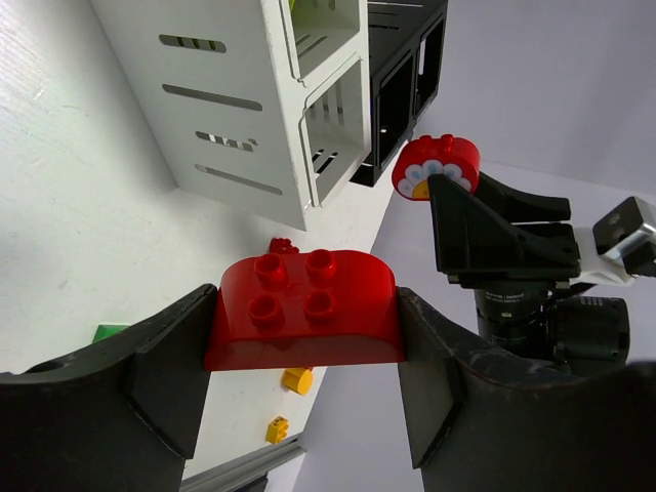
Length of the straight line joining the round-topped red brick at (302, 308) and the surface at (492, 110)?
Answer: 75.0 cm
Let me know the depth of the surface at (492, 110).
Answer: 73.6 cm
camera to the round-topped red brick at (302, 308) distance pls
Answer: 11.7 cm
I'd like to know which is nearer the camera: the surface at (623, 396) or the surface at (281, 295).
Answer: the surface at (623, 396)
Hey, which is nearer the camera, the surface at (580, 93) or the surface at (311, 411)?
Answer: the surface at (580, 93)
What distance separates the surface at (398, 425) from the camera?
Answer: 83.2 cm
